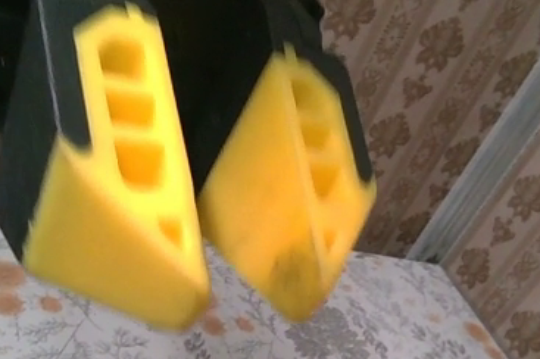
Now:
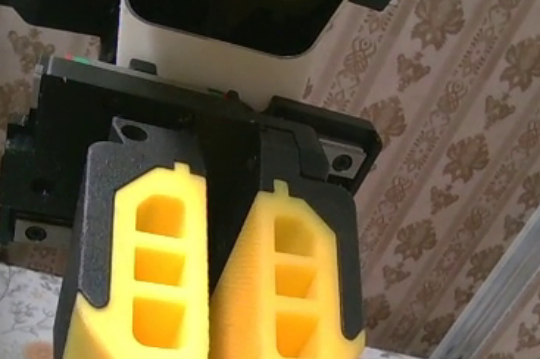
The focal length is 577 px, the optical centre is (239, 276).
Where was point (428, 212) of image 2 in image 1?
[401, 106]
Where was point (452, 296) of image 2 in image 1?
[427, 193]
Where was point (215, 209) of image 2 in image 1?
moved
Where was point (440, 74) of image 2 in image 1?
out of view
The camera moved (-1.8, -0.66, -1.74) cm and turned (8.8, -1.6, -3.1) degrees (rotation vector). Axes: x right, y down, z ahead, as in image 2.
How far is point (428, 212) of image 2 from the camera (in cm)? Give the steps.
Same point in image 1: (401, 106)
Lens distortion: small
With the camera's turn undone = (401, 106) rotated by (-8.8, 1.6, 3.1) degrees = (420, 207)
Disparity in x = 420 - 428 = -8 px, too small to triangulate
Estimated depth ≈ 82.0 cm
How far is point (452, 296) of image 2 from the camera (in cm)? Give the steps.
Same point in image 1: (427, 193)
Lens distortion: small
With the camera's turn undone = (427, 193) rotated by (-8.8, 1.6, 3.1) degrees = (445, 292)
Disparity in x = 445 - 452 = -7 px, too small to triangulate
Estimated depth ≈ 91.8 cm
